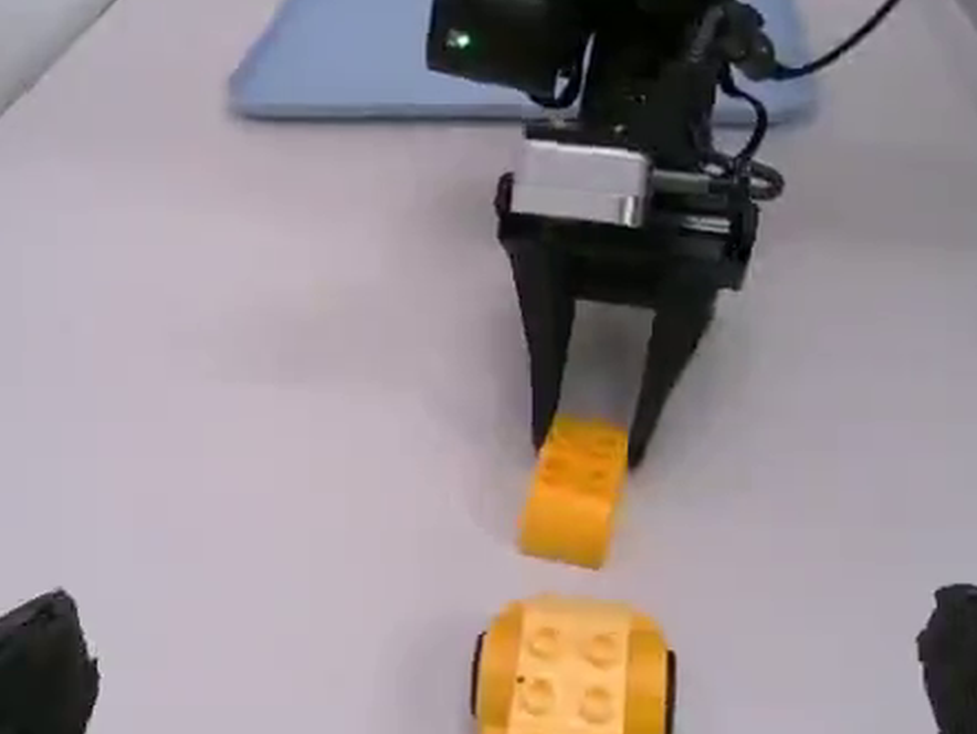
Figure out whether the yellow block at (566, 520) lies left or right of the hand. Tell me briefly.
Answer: right
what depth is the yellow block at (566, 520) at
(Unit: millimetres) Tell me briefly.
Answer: Around 308 mm.
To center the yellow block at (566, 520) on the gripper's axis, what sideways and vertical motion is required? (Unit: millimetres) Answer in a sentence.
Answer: Go 21 mm to the right and 126 mm down.
